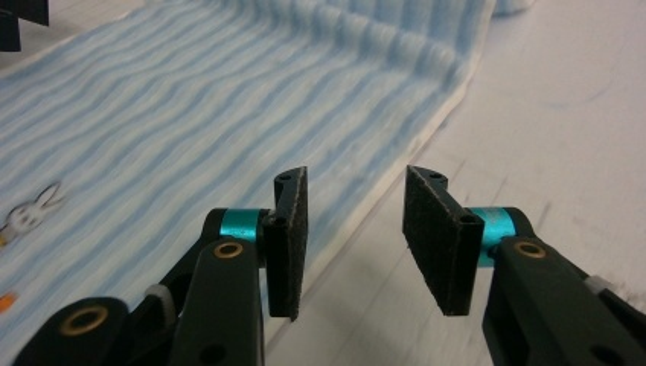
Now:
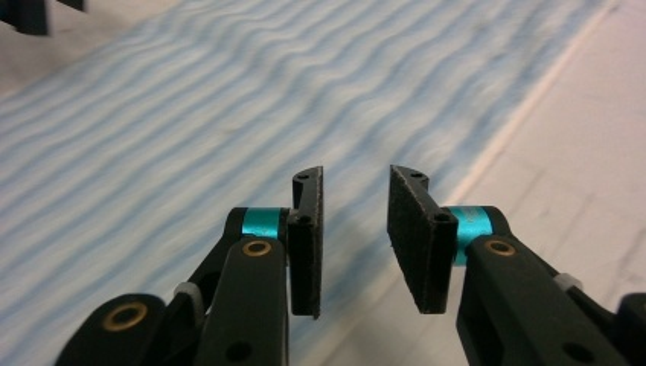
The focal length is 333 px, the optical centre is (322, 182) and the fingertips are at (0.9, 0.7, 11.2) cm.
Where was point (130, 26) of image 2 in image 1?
[88, 31]
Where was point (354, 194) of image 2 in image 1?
[333, 195]
